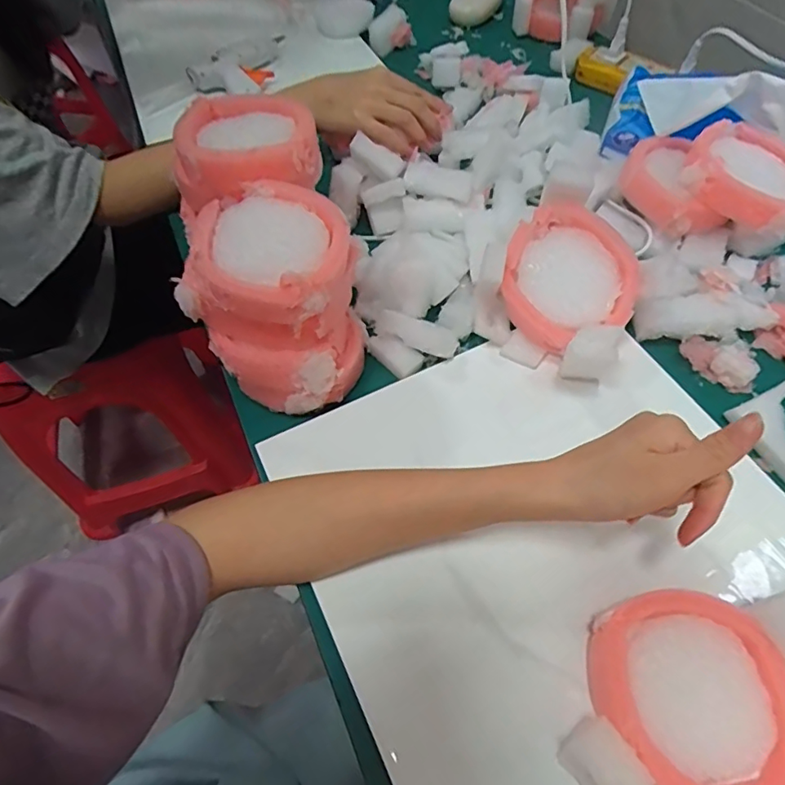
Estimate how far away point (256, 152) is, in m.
0.372
